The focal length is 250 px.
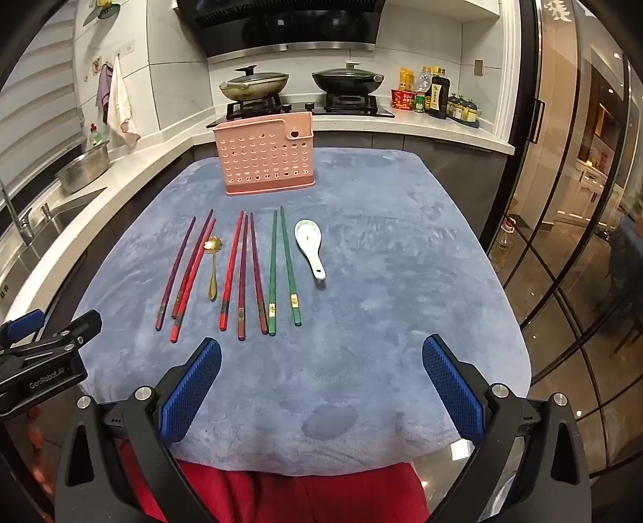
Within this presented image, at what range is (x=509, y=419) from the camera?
0.050 m

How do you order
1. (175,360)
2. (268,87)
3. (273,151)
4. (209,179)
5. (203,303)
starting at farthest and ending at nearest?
(268,87) → (209,179) → (273,151) → (203,303) → (175,360)

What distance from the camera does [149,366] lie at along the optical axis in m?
0.221

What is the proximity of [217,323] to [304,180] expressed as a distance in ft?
1.080

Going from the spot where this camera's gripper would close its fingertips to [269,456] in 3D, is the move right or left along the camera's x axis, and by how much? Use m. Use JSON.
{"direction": "left", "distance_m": 0.047}

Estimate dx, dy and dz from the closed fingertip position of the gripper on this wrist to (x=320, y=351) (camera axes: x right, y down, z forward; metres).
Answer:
(-0.004, 0.044, 0.111)

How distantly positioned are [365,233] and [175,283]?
29.0 cm

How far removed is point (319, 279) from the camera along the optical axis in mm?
284

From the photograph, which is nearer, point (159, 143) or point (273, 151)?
point (273, 151)

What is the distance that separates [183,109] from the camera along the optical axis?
83.5 cm

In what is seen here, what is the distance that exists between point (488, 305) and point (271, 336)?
0.268 metres

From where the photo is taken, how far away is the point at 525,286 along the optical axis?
122.8 cm

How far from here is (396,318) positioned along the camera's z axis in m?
0.264

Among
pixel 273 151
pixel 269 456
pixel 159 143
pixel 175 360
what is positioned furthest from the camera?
pixel 159 143

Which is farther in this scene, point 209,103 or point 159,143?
point 209,103

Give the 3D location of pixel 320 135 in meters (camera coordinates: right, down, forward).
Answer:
(-0.008, -0.474, 0.788)

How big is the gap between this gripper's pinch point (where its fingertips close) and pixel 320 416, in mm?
112

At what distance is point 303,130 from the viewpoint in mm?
439

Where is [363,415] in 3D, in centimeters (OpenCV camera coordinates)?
(3.6, 12.8, 19.2)

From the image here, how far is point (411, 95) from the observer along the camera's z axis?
38.04 inches

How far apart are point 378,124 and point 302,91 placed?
667 millimetres

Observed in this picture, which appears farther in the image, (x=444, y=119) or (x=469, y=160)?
(x=444, y=119)

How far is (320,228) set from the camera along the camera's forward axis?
380 millimetres

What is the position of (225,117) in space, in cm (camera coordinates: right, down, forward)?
(-44.8, -69.9, 92.2)

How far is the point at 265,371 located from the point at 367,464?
0.130m

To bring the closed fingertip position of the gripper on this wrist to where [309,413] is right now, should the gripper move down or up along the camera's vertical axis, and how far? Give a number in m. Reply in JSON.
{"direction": "down", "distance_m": 0.090}

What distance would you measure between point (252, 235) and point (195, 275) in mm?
106
